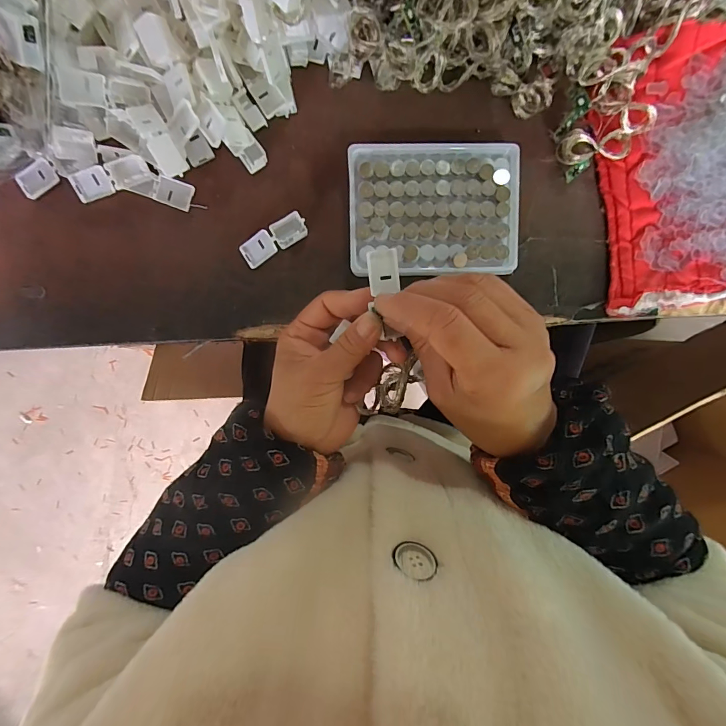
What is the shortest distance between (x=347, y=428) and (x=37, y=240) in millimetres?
283

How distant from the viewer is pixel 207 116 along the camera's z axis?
26.6 cm

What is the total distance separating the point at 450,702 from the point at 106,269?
35.4 cm

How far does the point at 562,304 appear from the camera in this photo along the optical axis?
313 mm

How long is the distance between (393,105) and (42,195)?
0.924 ft

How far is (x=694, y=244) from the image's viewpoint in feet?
1.01

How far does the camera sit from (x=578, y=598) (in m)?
0.20

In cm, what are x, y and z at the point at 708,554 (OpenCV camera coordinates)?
(24.9, 13.8, 26.9)

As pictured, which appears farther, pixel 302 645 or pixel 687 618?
pixel 687 618

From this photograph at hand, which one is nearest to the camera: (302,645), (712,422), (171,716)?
(171,716)

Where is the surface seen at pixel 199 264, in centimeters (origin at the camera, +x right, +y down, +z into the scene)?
(-13.3, -8.0, 30.4)

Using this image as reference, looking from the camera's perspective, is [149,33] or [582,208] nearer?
[149,33]

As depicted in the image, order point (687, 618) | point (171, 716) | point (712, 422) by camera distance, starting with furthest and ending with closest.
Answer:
1. point (712, 422)
2. point (687, 618)
3. point (171, 716)

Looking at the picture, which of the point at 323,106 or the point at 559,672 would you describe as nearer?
the point at 559,672

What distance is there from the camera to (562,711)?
145 mm

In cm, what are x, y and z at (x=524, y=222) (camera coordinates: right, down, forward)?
(13.3, -11.5, 30.7)

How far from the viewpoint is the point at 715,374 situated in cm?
57.3

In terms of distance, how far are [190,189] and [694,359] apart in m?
0.76

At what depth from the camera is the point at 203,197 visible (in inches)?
11.69

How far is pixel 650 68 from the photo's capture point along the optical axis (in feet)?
0.97

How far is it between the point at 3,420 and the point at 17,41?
1.18 m

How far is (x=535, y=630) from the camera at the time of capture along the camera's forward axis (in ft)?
0.55

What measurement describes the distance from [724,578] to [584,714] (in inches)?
7.78
